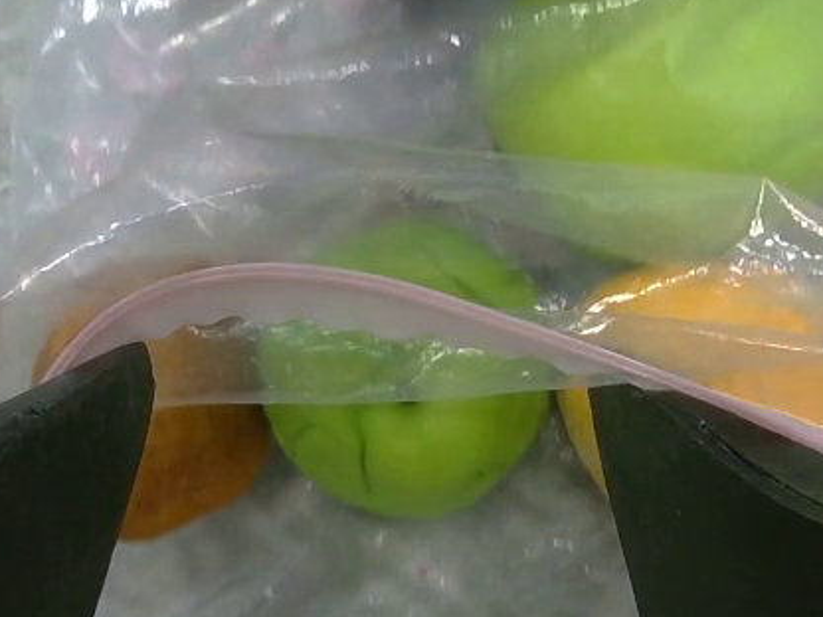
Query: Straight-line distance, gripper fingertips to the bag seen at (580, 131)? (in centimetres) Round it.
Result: 7
